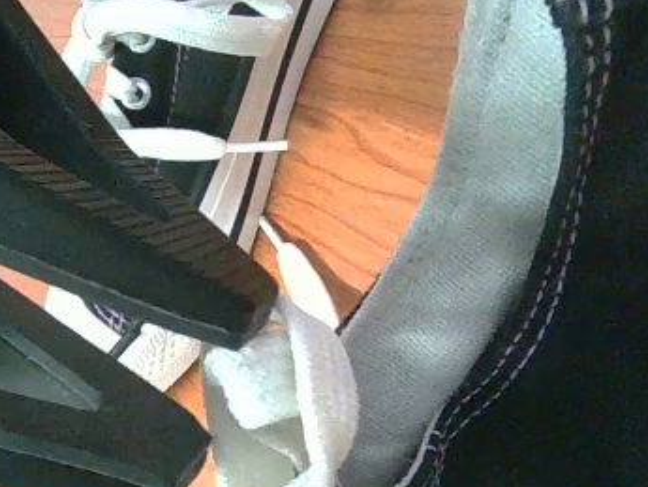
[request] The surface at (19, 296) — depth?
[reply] Somewhere near 12.1 centimetres.
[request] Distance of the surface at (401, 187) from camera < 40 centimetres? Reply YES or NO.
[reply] YES
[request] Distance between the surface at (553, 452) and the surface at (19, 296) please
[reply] Straight line: 9.0 centimetres.
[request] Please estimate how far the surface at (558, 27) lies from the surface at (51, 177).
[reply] My estimate is 5.7 centimetres.
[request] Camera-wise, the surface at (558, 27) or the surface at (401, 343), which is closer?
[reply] The nearer one is the surface at (558, 27).
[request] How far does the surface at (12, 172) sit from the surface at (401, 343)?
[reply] Roughly 6.8 centimetres.
